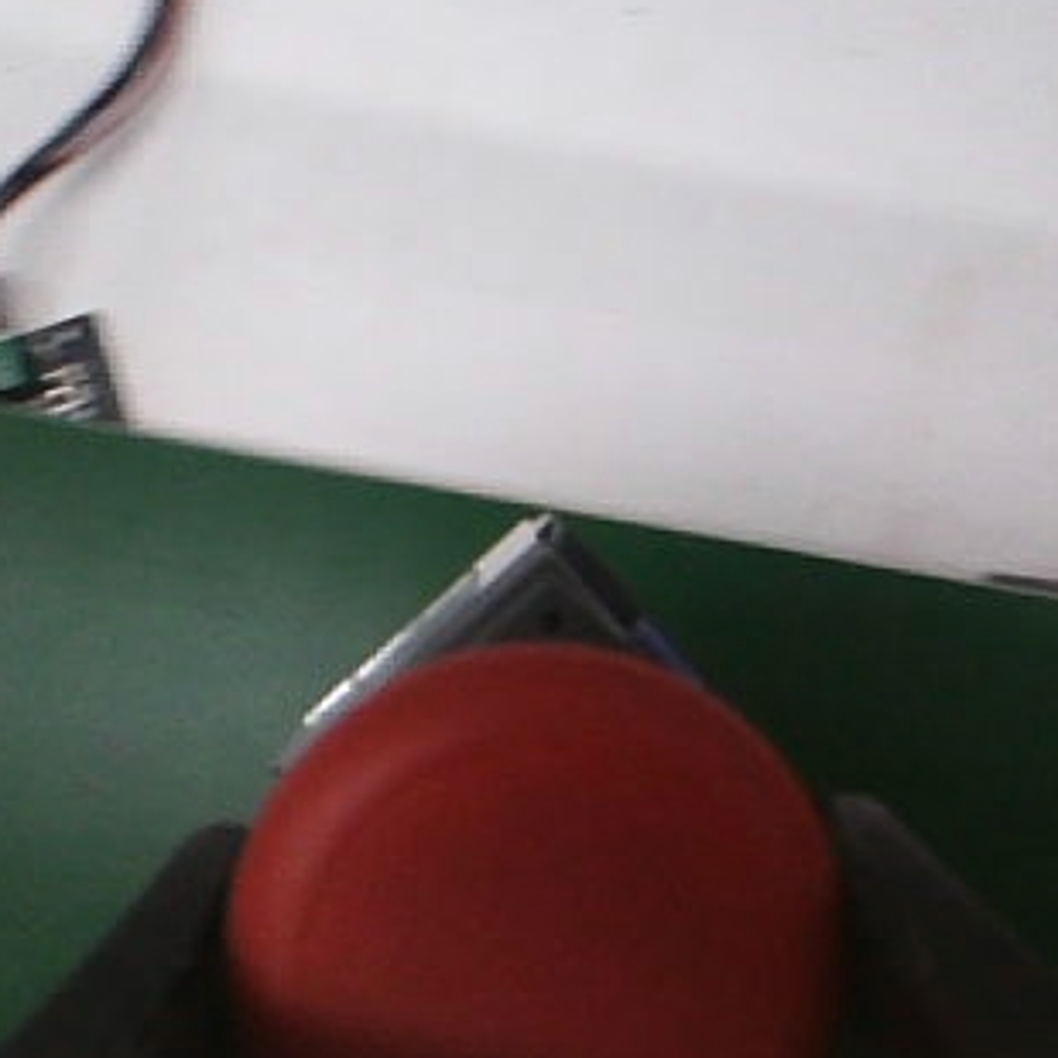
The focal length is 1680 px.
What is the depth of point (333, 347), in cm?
34.0
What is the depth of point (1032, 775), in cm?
26.3
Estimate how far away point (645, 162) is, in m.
0.341
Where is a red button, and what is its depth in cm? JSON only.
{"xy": [539, 888], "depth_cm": 9.5}
